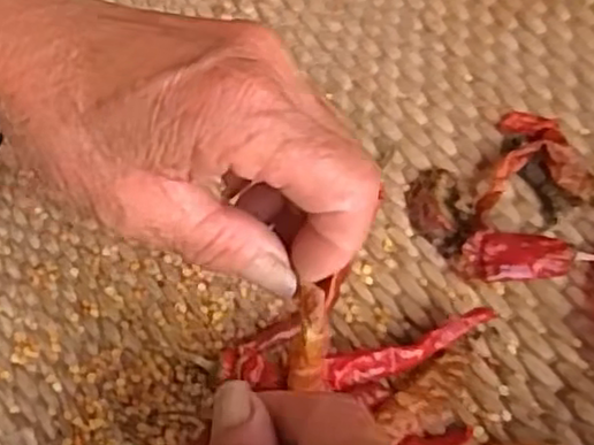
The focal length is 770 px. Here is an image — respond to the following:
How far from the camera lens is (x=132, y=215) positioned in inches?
8.34

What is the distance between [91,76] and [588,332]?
9.02 inches

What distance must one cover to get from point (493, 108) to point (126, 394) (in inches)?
8.34

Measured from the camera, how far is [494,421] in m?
0.314

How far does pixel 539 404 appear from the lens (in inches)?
12.48

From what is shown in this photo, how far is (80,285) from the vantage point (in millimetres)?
317

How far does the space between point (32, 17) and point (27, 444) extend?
0.543 ft

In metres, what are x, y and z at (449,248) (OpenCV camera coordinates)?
(0.061, 0.011, 0.345)

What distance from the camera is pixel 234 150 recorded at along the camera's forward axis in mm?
198

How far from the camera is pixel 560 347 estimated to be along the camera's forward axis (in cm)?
33.1

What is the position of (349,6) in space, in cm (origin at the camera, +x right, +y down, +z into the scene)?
(2.4, -10.7, 39.2)

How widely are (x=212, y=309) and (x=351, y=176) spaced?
13.4cm

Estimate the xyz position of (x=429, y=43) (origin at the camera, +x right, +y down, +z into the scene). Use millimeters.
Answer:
(61, -86, 389)

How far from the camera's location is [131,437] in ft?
0.963

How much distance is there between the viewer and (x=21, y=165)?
0.334 m

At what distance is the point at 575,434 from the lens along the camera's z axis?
30.8cm

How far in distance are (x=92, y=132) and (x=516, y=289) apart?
0.681 feet

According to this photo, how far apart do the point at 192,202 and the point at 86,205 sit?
3.0cm
